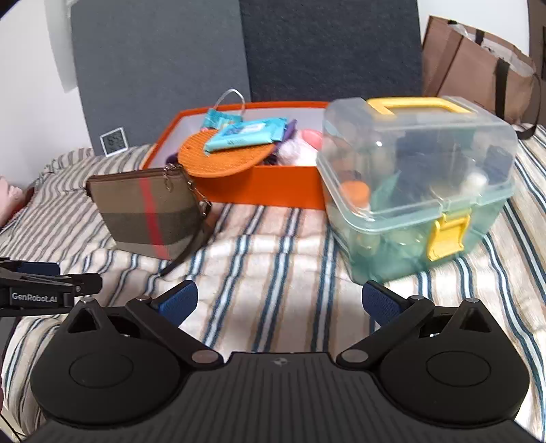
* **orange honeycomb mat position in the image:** <218, 160>
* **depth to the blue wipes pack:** 320 mm
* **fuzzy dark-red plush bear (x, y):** Not in frame
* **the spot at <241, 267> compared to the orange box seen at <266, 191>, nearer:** The spot at <241, 267>
